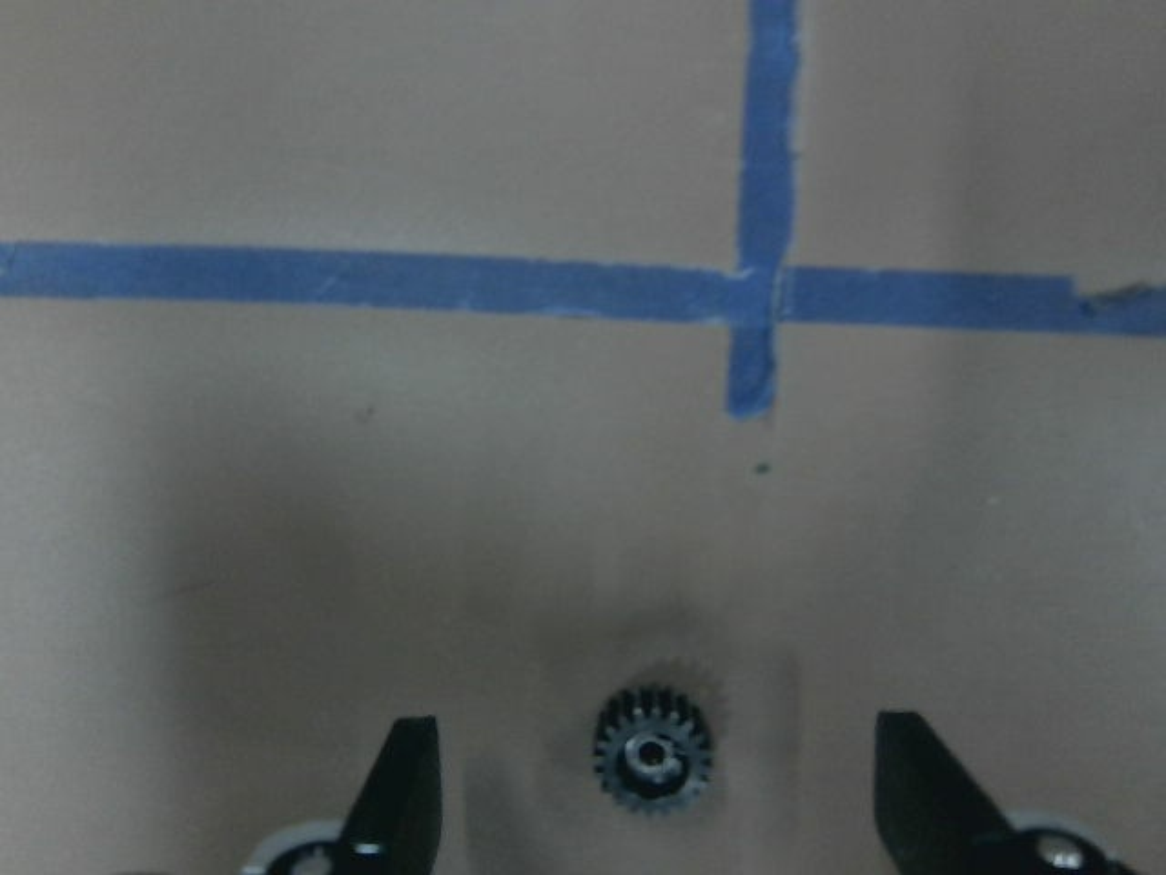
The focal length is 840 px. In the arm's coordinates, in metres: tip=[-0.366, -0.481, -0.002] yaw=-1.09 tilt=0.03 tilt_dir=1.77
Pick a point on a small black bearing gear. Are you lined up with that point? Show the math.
Small black bearing gear: at (653, 742)
Spot straight below the gripper: (653, 744)
Offset right in the picture ≈ 0.000 m
Offset up in the picture ≈ 0.001 m
Picture right, in the arm's axes = (cos(yaw), sin(yaw)) = (cos(-1.09), sin(-1.09)) = (0.462, -0.887)
Picture up, in the arm's axes = (-sin(yaw), cos(yaw)) = (0.887, 0.462)
Move = offset right × picture right + offset up × picture up = 0.000 × (0.462, -0.887) + 0.001 × (0.887, 0.462) = (0.001, 0.000) m
New position = tip + move = (-0.366, -0.481) + (0.001, 0.000) = (-0.365, -0.481) m
Distance to move = √(0.001² + 0.000²) = 0.001 m
Lined up (within 0.02 m)? 0.001 < 0.02, so yes
